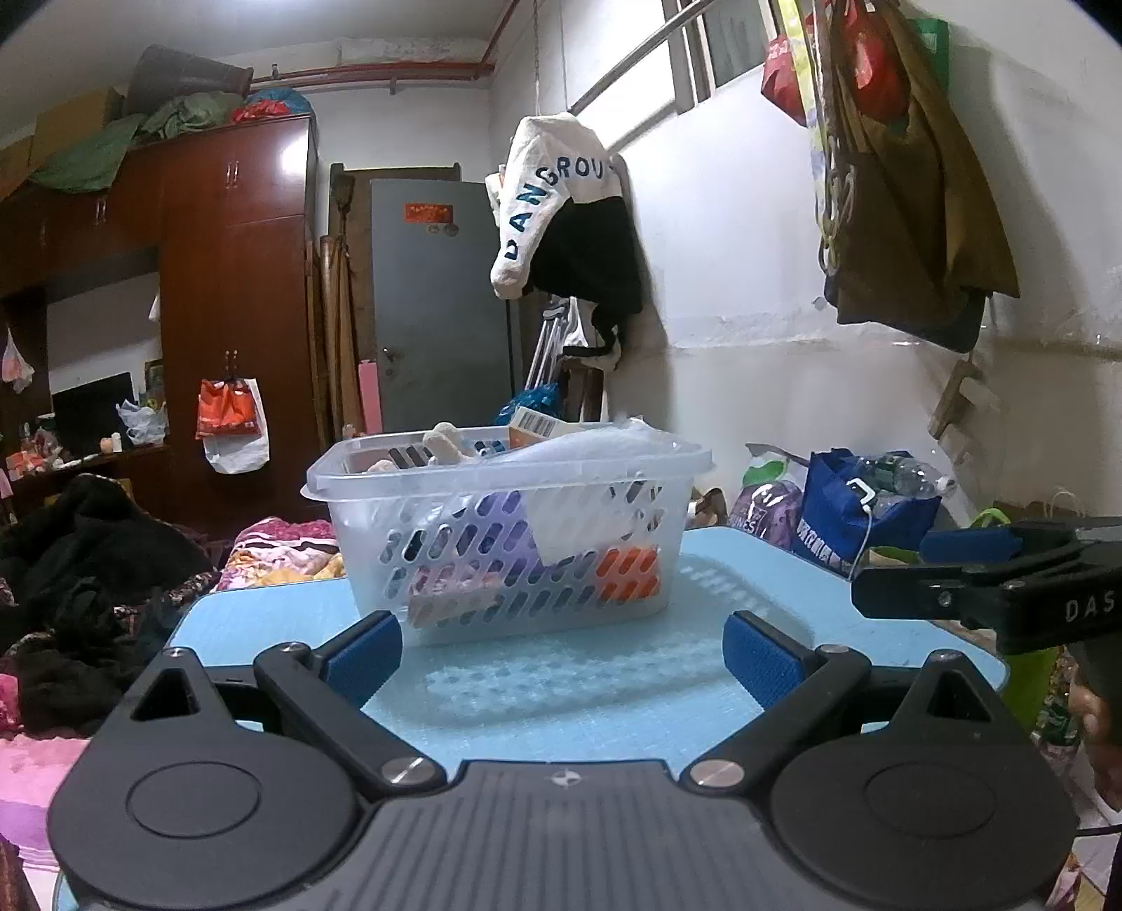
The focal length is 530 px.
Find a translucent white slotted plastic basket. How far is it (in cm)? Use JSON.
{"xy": [438, 545], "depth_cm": 33.5}
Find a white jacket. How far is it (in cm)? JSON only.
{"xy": [559, 159], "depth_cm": 134.1}
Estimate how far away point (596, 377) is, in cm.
182.9
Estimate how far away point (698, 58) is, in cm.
109.2
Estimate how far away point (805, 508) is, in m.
0.880
